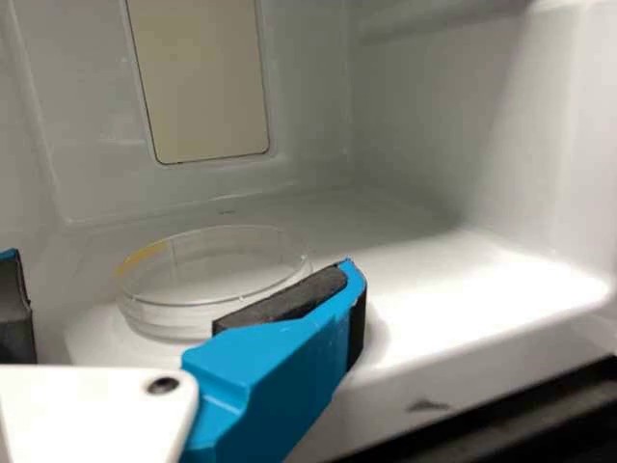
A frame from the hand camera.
Give the depth of pixel [533, 256] relative to the camera. Tell me briefly.

Maybe 0.242 m.

Give the depth of pixel [532, 91] relative to the camera. Tell me briefly.

Maybe 0.227 m.

Give the depth of pixel [530, 410] relative to the camera. Tell me briefly.

Maybe 0.200 m.

Give the depth of pixel [381, 417] relative to the camera. Tell me briefly.

Maybe 0.173 m.

Give the depth of pixel [334, 171] relative to the camera. Tell me briefly.

Maybe 0.443 m.

